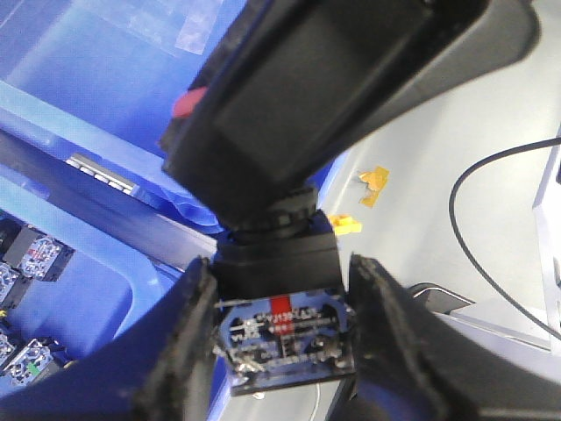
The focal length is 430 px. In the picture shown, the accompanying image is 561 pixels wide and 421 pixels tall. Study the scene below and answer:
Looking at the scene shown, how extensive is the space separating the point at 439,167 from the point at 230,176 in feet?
3.815

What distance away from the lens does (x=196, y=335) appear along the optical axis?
0.283ft

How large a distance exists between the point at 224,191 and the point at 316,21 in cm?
4.2

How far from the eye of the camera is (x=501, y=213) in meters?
1.134

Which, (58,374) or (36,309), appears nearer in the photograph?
(58,374)

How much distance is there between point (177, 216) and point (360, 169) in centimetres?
85.1

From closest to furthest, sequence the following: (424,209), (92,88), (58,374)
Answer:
(58,374) → (92,88) → (424,209)

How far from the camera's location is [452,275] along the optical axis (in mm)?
1087

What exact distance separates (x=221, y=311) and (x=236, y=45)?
0.067m

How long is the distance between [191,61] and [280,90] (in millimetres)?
378

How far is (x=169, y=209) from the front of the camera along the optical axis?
15.27 inches

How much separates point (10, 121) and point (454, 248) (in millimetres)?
1046

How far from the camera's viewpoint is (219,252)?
11.2 cm

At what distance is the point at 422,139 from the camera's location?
1.200 m

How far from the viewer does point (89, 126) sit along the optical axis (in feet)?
0.861

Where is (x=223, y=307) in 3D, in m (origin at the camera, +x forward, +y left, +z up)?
(0.108, 0.014, -0.029)

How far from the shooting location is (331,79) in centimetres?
9.3

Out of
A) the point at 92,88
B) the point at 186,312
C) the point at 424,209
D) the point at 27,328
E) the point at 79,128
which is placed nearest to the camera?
the point at 186,312

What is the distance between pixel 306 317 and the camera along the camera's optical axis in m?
0.109

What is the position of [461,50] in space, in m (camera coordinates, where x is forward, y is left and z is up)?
(0.087, -0.036, 0.028)

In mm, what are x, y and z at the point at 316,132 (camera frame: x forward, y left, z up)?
(95, -8, 13)

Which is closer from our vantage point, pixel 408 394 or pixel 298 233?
pixel 408 394

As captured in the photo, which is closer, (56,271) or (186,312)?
(186,312)
